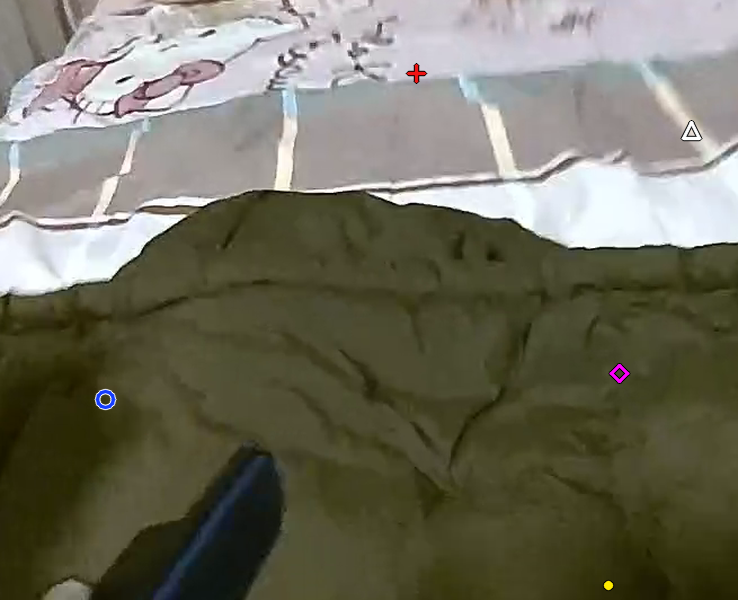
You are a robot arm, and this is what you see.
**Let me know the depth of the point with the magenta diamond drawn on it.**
Roughly 0.264m

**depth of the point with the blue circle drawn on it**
Roughly 0.281m

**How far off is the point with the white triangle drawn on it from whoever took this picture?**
Roughly 0.564m

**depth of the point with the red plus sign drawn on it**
Roughly 0.733m

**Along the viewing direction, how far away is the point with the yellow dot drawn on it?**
Roughly 0.209m

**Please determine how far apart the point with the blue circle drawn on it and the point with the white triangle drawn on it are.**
Roughly 0.528m

